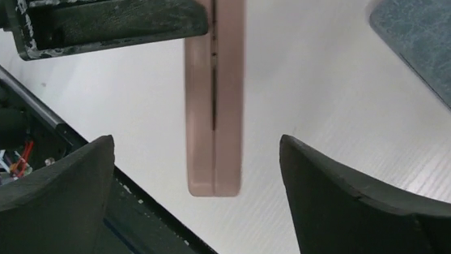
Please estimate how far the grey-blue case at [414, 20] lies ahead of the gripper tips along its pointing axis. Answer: ~0.130 m.
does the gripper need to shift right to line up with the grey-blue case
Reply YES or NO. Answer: YES.
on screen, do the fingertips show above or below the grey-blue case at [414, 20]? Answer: Below.
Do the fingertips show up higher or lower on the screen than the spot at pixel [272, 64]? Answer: Lower.
